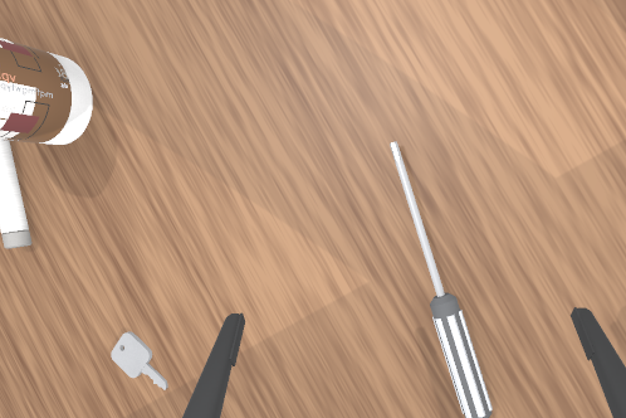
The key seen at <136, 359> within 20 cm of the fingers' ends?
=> No.
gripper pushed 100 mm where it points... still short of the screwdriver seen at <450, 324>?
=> No.
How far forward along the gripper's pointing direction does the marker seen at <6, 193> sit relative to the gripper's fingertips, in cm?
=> About 15.8 cm along the axis.
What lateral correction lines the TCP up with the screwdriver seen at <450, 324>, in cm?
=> 2.9 cm right, approximately.
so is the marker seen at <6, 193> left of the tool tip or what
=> Yes.
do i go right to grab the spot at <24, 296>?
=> No.
